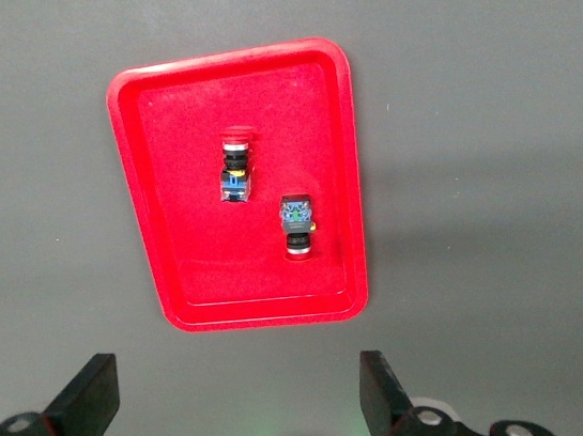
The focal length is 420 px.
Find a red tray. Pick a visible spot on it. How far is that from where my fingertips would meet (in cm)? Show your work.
Where the fingertips would meet: pixel (240, 379), depth ≈ 16.4 cm
Red tray: pixel (221, 268), depth ≈ 54.4 cm
Forward = object depth - fingertip depth = 54.4 - 16.4 = 38.0 cm
Right of the fingertips ≈ -4.8 cm
Down from the fingertips ≈ -0.2 cm
Distance = √(forward² + right² + down²) = √(38.0² + (-4.8)² + (-0.2)²) = 38.3 cm
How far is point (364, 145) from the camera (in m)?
0.47
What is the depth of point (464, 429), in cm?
10.7
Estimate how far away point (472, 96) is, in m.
0.44
